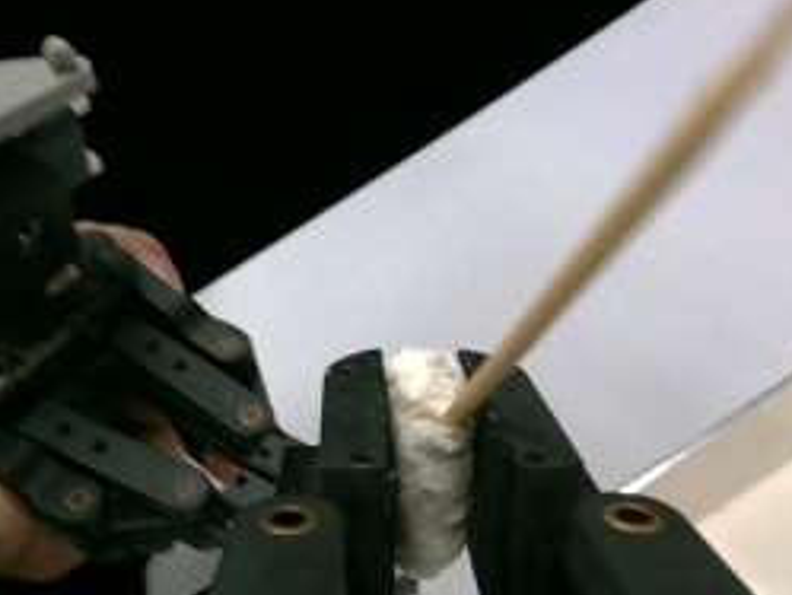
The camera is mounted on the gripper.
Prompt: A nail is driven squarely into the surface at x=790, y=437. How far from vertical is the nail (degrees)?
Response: 70 deg

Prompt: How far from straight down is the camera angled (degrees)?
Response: 62 deg

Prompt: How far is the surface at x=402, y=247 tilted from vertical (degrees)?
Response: 90 deg

